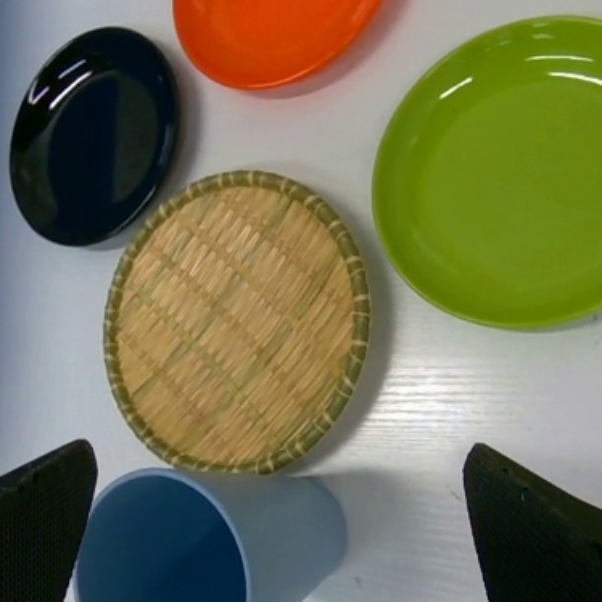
Prompt: Distance between end-effector fingertips and the lime green plate seen at (540, 168)? (Unit: cm)
Response: Approx. 23.1cm.

Prompt: How big is the sideways gap from the hand to the orange plate seen at (247, 39), and which way? (Unit: cm)
Response: 3.0cm to the left.

Prompt: Tell me the sideways offset of the cup seen at (193, 562) relative to the end effector. (Unit: cm)
Response: 4.9cm to the left.

Prompt: The black plate seen at (97, 127) sideways from the fingers: how far? (Unit: cm)
Response: 13.8cm to the left.

Prompt: Project the fingertip-to-black plate seen at (97, 127) vector onto the approach axis: how long is it? (Unit: cm)
Response: Approx. 32.6cm.

